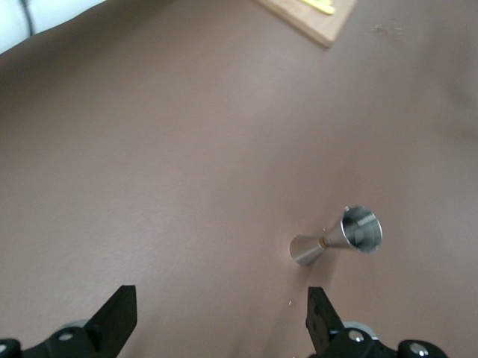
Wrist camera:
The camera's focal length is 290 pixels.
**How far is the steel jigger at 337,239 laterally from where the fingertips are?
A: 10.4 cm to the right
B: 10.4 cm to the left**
A

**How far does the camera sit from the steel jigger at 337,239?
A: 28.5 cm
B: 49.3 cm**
A

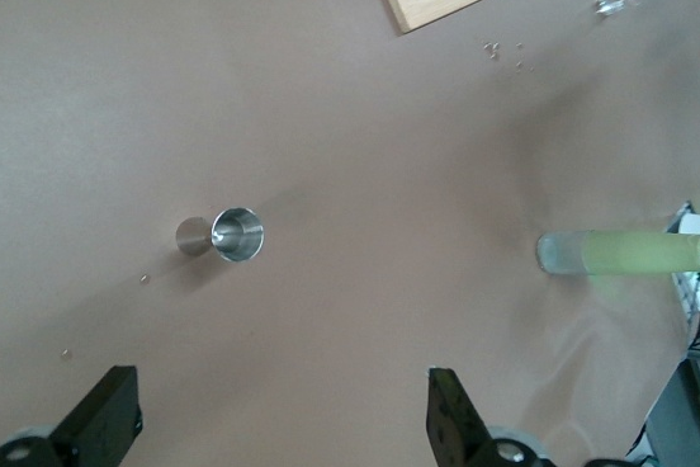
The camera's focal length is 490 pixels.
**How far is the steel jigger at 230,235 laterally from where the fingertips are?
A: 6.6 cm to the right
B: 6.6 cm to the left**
B

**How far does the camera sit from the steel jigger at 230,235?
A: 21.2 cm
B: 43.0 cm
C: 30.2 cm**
B

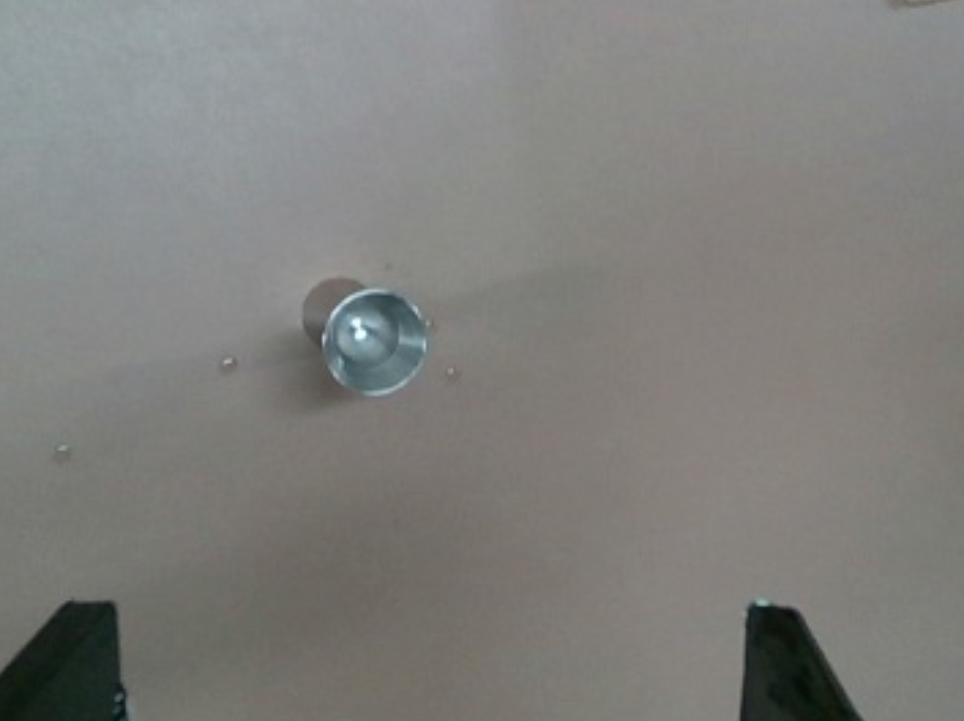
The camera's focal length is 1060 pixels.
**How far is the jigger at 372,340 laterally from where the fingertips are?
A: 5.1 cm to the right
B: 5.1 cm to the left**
B

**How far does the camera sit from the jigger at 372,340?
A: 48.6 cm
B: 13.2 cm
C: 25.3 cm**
A

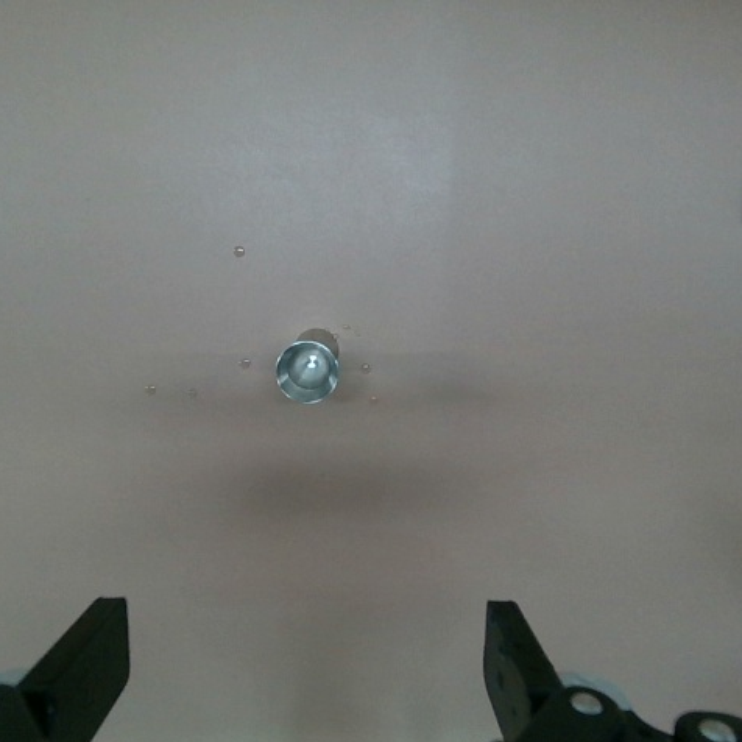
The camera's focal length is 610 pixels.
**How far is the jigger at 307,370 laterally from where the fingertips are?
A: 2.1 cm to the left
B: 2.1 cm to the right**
A

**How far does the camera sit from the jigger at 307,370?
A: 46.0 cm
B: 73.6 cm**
A

